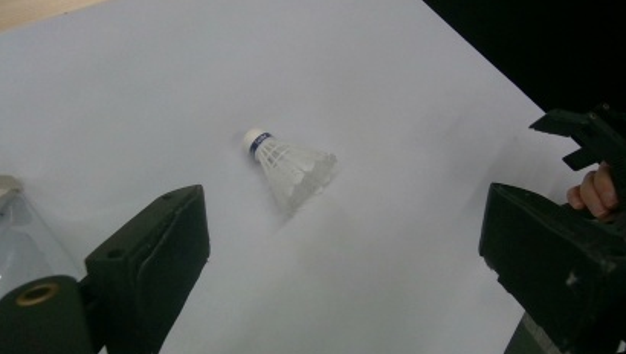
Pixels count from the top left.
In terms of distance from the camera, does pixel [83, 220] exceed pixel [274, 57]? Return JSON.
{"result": false}
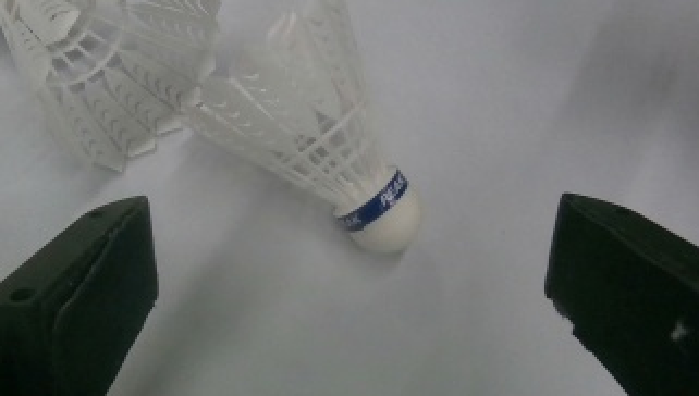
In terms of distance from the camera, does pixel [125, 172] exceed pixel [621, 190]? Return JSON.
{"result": false}
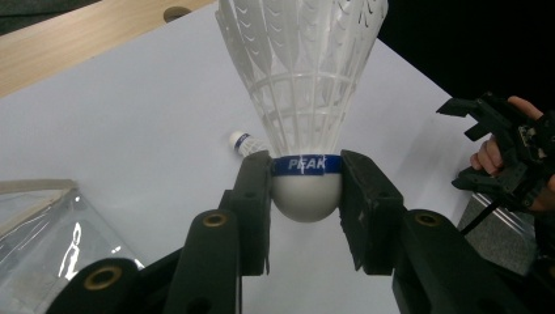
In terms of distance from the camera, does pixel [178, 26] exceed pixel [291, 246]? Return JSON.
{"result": true}
